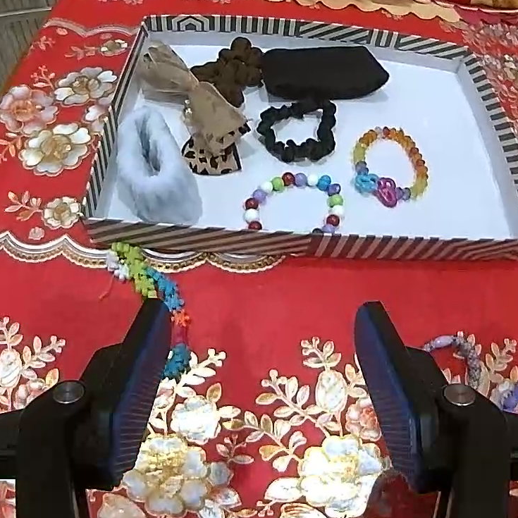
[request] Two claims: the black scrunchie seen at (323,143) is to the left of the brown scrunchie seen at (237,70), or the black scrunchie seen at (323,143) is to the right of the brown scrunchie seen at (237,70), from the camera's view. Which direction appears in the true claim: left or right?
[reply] right
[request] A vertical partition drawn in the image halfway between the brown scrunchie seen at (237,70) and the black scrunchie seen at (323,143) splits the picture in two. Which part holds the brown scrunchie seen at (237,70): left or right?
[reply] left
